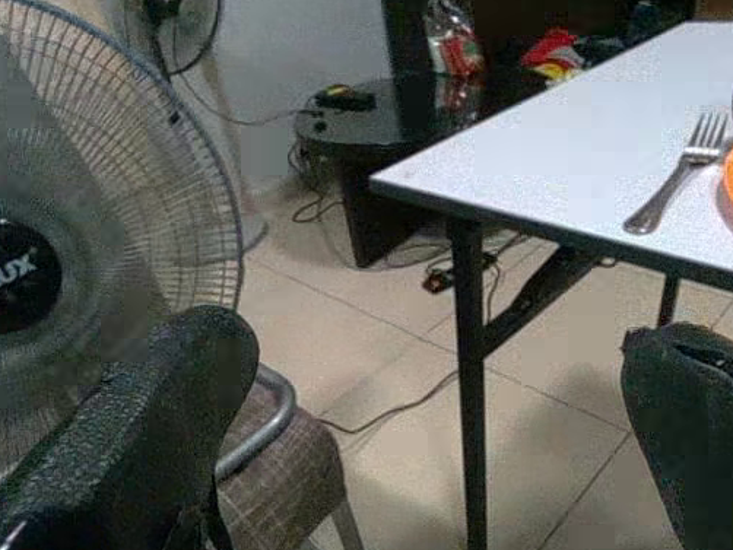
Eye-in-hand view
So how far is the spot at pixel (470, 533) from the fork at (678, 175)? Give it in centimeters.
roughly 59.0 cm

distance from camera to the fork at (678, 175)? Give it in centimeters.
roughly 48.9 cm

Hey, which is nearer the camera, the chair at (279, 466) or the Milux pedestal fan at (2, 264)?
the Milux pedestal fan

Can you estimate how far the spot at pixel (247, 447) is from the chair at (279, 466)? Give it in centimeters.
roughly 4.4 cm

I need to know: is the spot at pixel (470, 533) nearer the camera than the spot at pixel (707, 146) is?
nope

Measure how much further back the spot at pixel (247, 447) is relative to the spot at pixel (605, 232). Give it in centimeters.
roughly 24.4 cm

